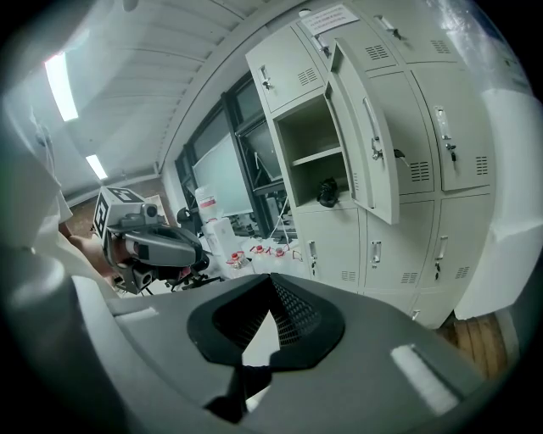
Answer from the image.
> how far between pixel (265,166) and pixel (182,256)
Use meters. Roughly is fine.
1.74
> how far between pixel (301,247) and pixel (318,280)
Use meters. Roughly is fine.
0.23
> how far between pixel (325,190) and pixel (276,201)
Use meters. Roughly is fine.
1.15
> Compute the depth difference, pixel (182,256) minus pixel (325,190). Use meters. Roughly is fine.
-0.40
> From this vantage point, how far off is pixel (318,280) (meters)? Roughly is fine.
0.65
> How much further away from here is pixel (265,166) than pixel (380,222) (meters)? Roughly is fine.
1.32
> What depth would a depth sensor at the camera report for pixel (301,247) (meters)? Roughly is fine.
0.64
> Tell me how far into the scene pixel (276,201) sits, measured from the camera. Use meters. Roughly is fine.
1.66
